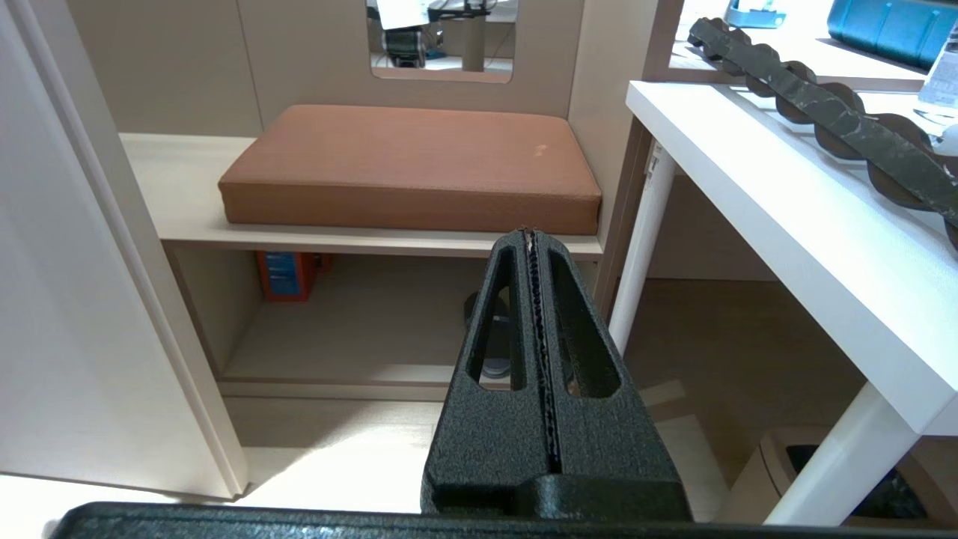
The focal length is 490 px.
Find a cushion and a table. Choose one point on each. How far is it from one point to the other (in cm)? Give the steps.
Cushion: at (411, 169), depth ~ 93.1 cm
Table: at (786, 224), depth ~ 37.1 cm
Offset in the image plane ~ 40.5 cm
Depth offset = 93.1 - 37.1 = 56.0 cm
Total distance = sqrt(offset in the image plane**2 + depth offset**2) = sqrt(40.5**2 + 56.0**2) = 69.1 cm
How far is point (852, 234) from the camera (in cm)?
36.0
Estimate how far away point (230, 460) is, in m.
0.880
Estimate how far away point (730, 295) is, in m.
1.476
